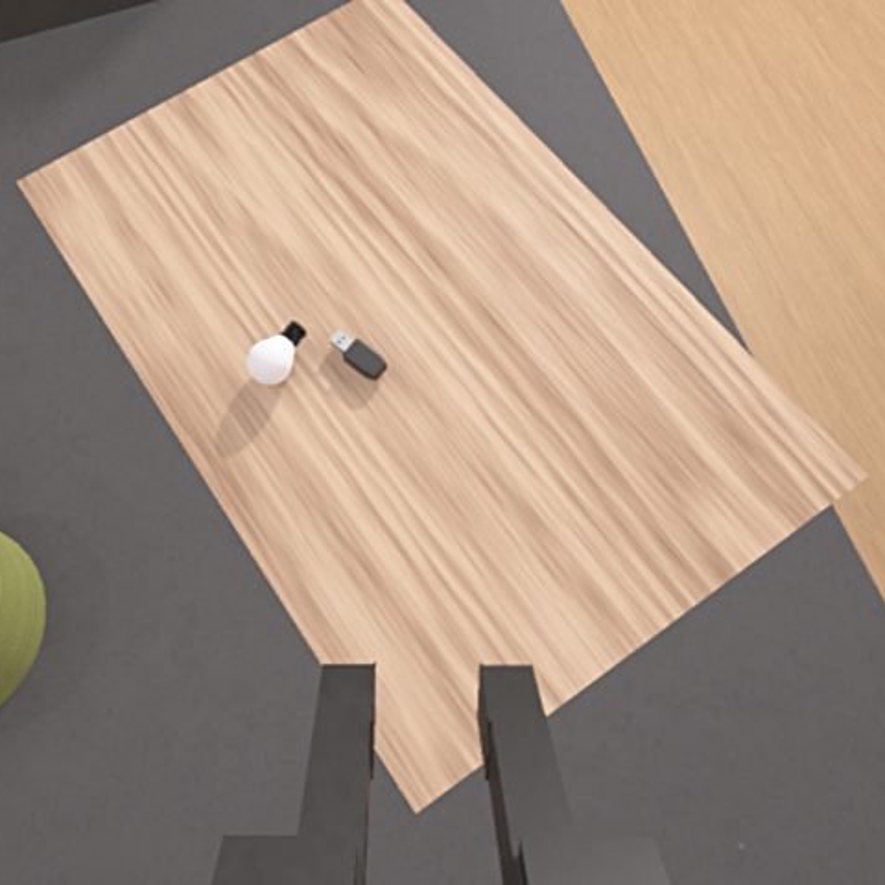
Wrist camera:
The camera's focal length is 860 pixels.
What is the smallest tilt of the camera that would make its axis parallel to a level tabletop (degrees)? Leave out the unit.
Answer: 68
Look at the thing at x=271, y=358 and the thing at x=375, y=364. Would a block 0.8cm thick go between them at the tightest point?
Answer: yes
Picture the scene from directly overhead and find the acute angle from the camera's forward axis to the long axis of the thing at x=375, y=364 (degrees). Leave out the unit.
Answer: 49
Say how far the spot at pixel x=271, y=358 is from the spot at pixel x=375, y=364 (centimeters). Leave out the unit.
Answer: 5.6
